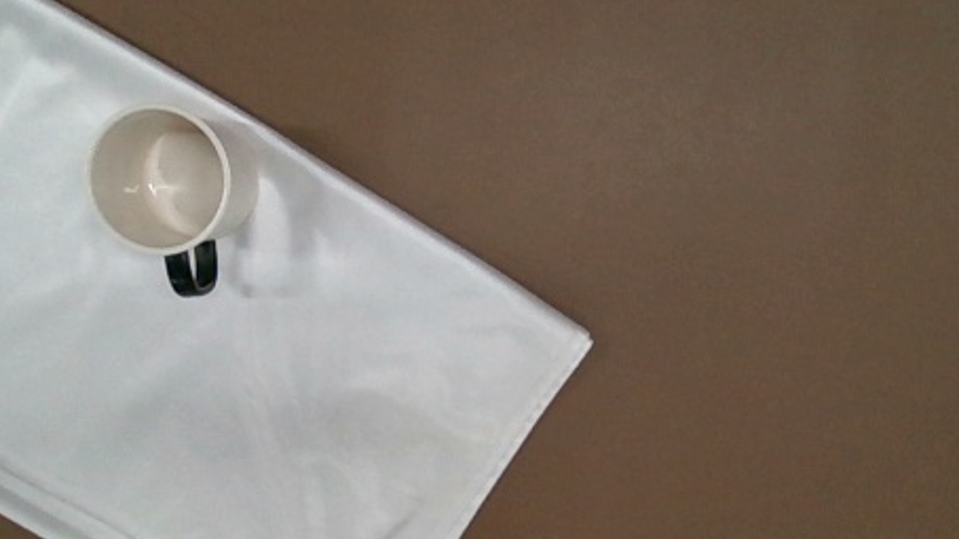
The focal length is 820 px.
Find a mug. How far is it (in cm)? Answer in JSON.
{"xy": [172, 174], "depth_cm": 58.5}
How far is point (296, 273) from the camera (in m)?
0.592
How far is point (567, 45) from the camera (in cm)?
57.1
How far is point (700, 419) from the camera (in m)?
0.600
